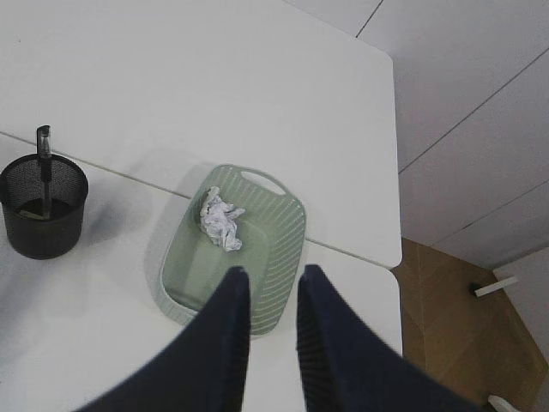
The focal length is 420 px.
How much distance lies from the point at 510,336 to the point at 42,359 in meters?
1.731

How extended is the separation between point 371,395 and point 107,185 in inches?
22.64

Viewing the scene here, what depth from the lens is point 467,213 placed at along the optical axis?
1.532 meters

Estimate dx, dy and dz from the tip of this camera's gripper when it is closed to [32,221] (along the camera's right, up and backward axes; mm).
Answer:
(-242, -6, -301)

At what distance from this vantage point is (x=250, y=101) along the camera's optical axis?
77.3 centimetres

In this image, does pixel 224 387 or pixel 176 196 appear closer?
pixel 224 387

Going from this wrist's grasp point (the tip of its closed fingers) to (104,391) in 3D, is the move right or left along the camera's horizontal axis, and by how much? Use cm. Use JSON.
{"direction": "left", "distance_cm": 18.4}

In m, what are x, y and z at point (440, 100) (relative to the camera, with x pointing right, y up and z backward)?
(0.445, 0.239, -1.148)

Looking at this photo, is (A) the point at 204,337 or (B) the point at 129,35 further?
(B) the point at 129,35

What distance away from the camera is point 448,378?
1463 millimetres

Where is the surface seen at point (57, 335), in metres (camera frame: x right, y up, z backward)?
(-0.240, -0.160, -0.466)

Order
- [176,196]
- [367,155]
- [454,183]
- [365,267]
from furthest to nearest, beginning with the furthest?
[454,183]
[367,155]
[365,267]
[176,196]

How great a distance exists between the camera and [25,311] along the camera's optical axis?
18.35 inches

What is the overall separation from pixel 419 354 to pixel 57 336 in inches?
51.30

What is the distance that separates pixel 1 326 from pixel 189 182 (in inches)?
11.42

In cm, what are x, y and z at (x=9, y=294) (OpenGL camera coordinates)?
(-29.5, -11.6, -46.8)

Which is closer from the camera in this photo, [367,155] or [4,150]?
[4,150]

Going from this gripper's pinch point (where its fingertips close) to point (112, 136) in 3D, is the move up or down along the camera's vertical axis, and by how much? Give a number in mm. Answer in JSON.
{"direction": "up", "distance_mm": 104}

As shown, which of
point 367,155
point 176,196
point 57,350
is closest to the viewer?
point 57,350

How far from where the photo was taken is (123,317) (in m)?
0.503

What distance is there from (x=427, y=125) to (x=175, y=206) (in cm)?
87.7

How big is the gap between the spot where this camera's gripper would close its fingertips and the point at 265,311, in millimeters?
423

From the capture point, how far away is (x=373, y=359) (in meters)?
0.073

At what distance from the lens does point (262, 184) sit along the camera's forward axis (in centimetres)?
58.9

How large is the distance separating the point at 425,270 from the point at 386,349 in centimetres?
172.0

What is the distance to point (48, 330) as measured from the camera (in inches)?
18.31

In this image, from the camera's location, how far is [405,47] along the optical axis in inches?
40.73
